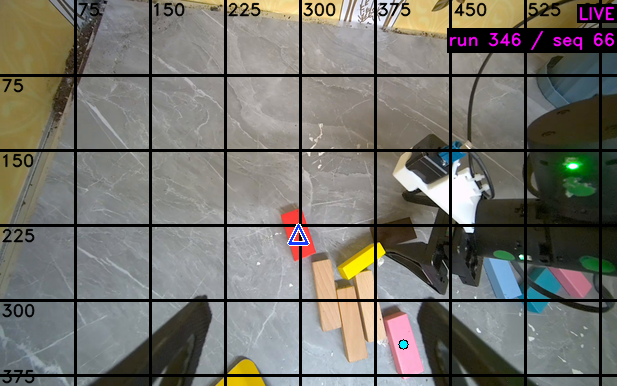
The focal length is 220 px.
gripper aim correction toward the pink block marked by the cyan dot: 4.5 in to the right, 7.6 in down
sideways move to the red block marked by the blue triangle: 0.6 in to the left
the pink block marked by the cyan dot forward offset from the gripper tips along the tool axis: 3.6 in
